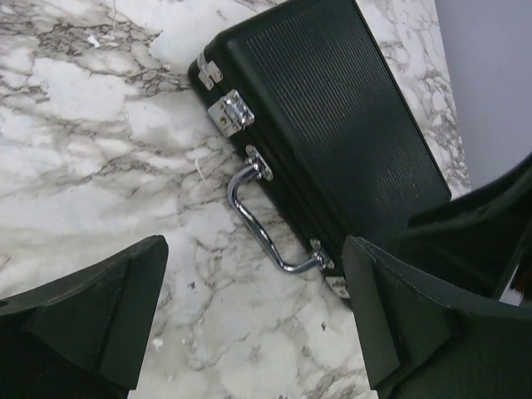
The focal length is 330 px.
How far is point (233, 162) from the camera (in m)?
0.296
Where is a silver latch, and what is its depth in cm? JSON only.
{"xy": [229, 112], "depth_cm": 25.5}
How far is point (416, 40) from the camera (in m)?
0.577
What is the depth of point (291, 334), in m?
0.307
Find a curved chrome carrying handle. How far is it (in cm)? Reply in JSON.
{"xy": [258, 169], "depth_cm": 27.4}
